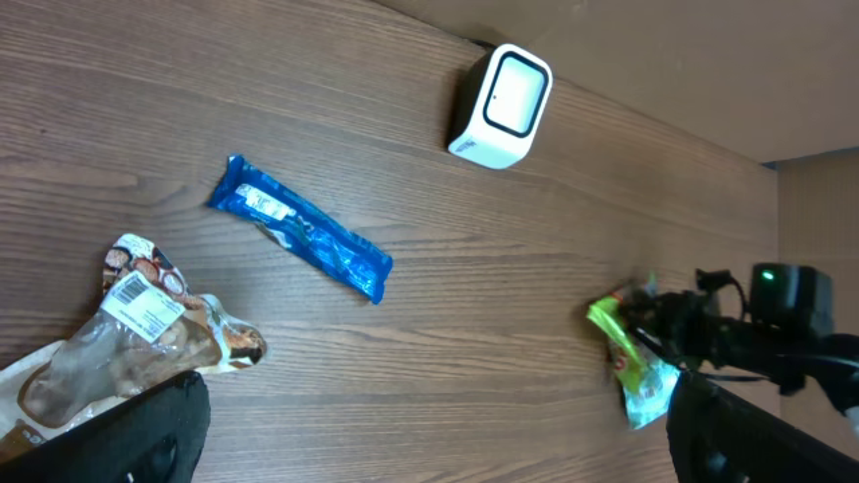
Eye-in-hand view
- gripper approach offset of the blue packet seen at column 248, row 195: 30 centimeters
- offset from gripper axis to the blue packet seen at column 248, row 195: left 17 centimeters, down 6 centimeters
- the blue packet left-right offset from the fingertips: left 17 centimeters
